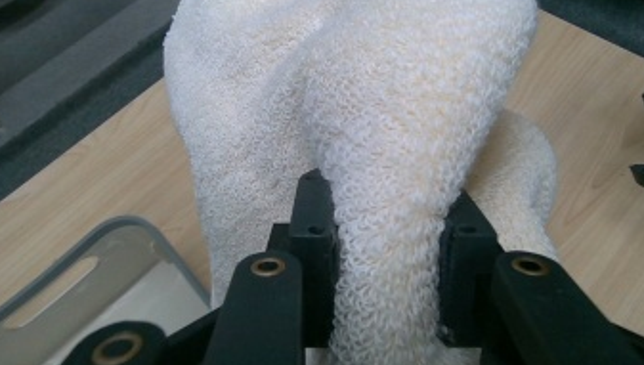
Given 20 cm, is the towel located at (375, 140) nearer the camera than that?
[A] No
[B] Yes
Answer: [B] Yes
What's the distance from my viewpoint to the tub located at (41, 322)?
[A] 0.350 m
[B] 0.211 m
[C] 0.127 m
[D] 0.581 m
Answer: [A] 0.350 m
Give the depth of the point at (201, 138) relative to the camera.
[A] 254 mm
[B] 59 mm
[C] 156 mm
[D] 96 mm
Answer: [C] 156 mm
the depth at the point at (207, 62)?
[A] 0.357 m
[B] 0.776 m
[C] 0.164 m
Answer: [C] 0.164 m
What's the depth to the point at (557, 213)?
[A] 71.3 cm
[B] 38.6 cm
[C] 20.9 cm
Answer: [B] 38.6 cm
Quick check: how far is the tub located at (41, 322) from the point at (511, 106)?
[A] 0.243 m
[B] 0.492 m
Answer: [B] 0.492 m
